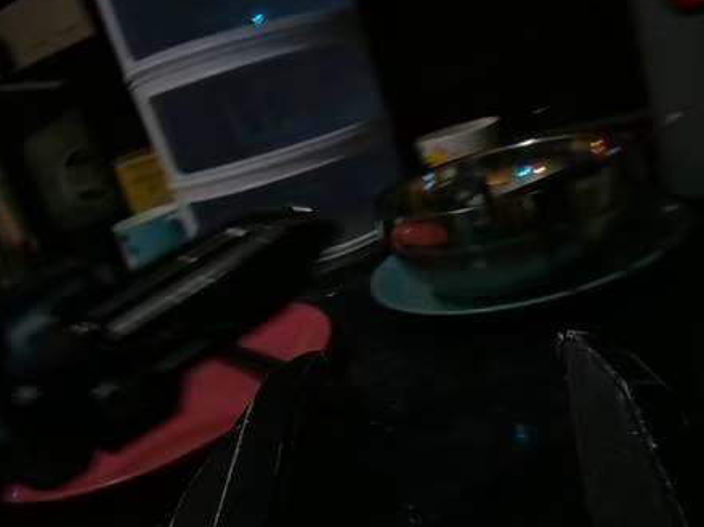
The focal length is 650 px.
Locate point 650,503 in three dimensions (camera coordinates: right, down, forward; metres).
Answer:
(0.034, 0.027, 0.071)

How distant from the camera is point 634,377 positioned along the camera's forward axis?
85 mm

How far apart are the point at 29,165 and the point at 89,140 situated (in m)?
0.081

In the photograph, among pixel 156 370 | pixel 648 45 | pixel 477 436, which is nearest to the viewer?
pixel 156 370

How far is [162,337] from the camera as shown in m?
0.184

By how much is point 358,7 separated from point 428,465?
49.5cm

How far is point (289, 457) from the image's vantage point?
0.261 feet

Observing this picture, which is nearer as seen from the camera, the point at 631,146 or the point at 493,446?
the point at 493,446

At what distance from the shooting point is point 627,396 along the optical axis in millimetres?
82

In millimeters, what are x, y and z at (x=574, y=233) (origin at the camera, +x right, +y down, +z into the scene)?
(121, -17, 342)

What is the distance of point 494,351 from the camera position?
332 mm

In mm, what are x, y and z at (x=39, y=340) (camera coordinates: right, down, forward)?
(-87, 21, 187)

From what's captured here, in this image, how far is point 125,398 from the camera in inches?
7.37

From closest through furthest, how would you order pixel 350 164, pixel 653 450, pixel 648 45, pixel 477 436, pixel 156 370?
pixel 653 450 < pixel 156 370 < pixel 477 436 < pixel 648 45 < pixel 350 164

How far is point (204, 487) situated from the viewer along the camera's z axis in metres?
0.077

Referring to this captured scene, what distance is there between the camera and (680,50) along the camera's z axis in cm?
42.8

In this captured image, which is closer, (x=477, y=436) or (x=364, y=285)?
(x=477, y=436)

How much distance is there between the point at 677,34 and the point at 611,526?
0.438m

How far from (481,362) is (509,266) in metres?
0.057

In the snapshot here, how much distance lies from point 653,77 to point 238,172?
34.9cm

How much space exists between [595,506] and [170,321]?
0.129m

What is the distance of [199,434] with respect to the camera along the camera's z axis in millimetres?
323
